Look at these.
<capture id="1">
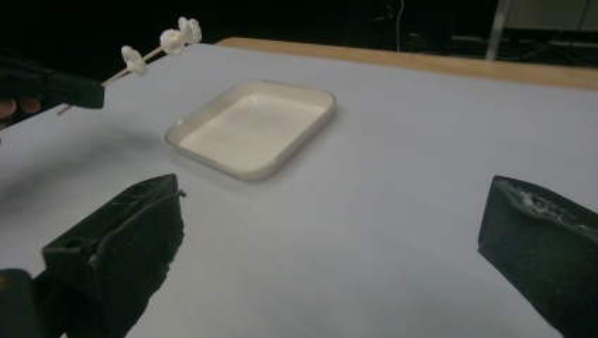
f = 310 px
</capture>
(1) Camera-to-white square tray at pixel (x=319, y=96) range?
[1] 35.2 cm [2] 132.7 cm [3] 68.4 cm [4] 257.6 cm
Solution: [1] 35.2 cm
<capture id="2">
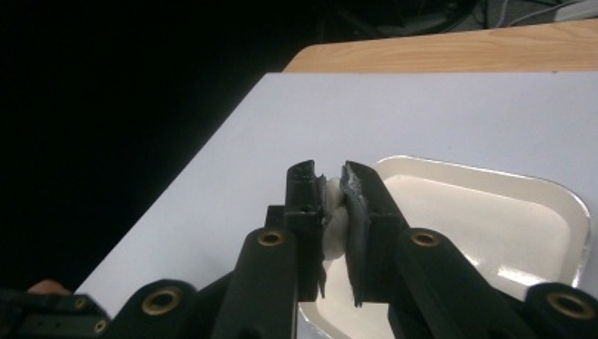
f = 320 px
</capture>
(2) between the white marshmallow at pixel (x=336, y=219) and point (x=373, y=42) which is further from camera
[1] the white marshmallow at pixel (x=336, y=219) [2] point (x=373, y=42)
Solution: [2] point (x=373, y=42)
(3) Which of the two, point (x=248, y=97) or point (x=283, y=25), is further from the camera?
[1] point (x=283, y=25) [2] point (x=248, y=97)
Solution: [1] point (x=283, y=25)
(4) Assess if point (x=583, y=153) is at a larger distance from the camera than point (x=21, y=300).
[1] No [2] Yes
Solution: [2] Yes
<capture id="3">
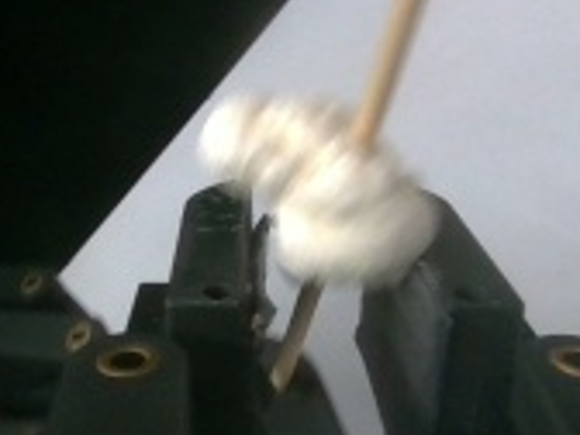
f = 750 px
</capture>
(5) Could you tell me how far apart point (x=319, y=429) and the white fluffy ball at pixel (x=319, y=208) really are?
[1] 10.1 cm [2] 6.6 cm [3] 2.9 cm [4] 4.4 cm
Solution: [4] 4.4 cm
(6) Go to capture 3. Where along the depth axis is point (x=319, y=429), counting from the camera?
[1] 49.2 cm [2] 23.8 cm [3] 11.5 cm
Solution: [3] 11.5 cm
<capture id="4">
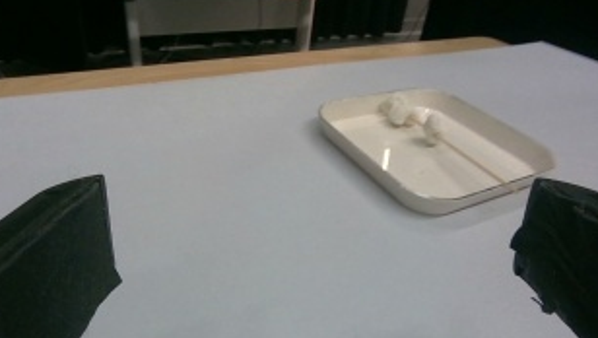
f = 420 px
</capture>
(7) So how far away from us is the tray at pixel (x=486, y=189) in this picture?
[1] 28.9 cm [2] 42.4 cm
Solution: [1] 28.9 cm
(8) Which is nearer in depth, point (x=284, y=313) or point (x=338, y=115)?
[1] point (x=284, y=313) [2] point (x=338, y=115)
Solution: [1] point (x=284, y=313)
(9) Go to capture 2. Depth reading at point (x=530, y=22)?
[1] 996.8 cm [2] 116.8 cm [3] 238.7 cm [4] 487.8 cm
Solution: [2] 116.8 cm
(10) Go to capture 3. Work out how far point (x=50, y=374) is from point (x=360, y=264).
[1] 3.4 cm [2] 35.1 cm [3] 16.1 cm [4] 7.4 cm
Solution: [4] 7.4 cm
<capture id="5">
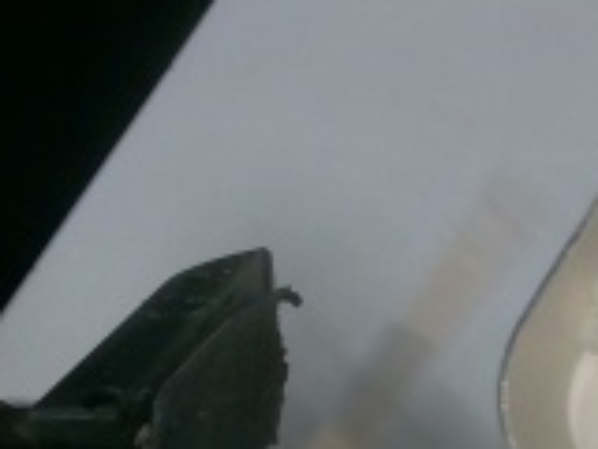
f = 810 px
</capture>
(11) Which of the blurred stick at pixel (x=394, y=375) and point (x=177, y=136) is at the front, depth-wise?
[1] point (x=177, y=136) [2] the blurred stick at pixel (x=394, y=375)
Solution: [2] the blurred stick at pixel (x=394, y=375)
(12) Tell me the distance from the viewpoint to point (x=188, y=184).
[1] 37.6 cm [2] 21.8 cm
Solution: [1] 37.6 cm
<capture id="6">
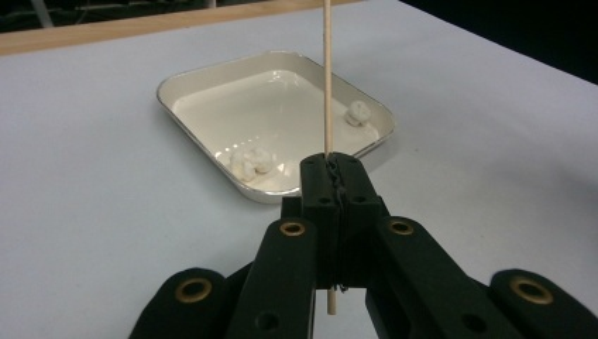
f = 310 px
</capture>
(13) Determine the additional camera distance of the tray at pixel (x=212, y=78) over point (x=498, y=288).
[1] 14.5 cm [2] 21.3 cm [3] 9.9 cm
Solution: [2] 21.3 cm
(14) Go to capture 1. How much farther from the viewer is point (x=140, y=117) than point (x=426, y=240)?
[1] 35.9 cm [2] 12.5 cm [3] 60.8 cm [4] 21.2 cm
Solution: [4] 21.2 cm
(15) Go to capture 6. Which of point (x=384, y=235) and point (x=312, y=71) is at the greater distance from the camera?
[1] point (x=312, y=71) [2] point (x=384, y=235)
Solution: [1] point (x=312, y=71)
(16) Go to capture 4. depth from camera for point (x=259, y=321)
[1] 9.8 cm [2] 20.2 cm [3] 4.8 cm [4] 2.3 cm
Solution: [2] 20.2 cm
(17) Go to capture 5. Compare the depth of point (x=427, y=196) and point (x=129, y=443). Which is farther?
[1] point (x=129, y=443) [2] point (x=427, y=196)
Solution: [2] point (x=427, y=196)
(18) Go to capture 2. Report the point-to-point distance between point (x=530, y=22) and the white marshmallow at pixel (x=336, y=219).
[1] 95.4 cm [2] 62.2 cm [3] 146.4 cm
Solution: [3] 146.4 cm
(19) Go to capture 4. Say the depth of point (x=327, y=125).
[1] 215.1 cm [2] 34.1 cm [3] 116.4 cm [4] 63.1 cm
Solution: [2] 34.1 cm
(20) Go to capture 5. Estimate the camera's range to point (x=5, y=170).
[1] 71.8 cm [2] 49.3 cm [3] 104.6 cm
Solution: [1] 71.8 cm
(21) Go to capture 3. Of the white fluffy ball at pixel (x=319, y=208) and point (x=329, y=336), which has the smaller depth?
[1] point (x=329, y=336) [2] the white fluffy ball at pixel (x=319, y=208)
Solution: [2] the white fluffy ball at pixel (x=319, y=208)
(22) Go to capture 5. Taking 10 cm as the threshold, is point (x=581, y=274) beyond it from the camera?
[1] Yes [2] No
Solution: [1] Yes
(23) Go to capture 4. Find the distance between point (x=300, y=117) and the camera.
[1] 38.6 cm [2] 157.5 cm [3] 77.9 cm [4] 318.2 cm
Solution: [1] 38.6 cm
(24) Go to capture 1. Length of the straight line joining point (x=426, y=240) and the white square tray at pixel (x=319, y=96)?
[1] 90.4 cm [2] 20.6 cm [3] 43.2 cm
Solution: [2] 20.6 cm
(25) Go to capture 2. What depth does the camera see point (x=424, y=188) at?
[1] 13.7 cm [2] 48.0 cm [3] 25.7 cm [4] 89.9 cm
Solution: [3] 25.7 cm
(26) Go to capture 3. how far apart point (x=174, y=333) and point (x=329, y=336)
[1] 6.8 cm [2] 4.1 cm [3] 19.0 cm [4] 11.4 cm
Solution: [3] 19.0 cm
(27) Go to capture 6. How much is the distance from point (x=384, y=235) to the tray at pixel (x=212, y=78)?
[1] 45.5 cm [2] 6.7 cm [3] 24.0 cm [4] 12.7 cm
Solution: [3] 24.0 cm
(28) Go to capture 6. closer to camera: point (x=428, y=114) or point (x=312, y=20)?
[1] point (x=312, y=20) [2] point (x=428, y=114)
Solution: [2] point (x=428, y=114)
